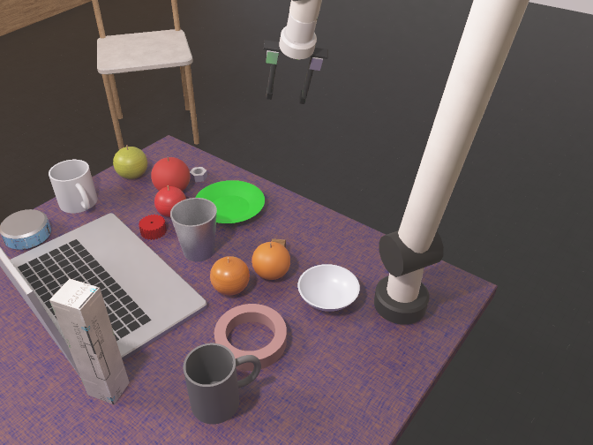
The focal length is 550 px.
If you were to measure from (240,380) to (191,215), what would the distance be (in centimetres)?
34.4

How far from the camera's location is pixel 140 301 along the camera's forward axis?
900 millimetres

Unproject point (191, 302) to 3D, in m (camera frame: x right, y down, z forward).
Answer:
(-0.173, 0.131, 0.900)

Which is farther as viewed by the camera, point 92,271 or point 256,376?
point 92,271

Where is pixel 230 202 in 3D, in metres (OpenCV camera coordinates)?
(-0.135, -0.041, 1.121)

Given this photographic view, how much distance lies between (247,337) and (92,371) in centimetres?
23.7

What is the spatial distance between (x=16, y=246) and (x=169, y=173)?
31.3 cm

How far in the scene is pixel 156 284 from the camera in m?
0.930

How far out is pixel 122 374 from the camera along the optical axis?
769 mm

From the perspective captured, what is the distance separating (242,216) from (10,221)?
0.434m

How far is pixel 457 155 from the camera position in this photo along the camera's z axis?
0.667 meters

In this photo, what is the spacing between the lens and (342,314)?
2.952 feet

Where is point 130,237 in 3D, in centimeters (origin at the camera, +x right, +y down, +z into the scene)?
(-31.1, 2.9, 102.2)

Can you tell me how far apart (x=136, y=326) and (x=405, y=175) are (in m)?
2.002

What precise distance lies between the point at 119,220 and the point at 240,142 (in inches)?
73.62

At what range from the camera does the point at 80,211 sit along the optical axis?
3.603ft

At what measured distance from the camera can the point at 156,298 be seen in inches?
35.65

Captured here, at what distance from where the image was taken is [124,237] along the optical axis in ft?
3.353

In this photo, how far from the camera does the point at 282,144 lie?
9.428 ft
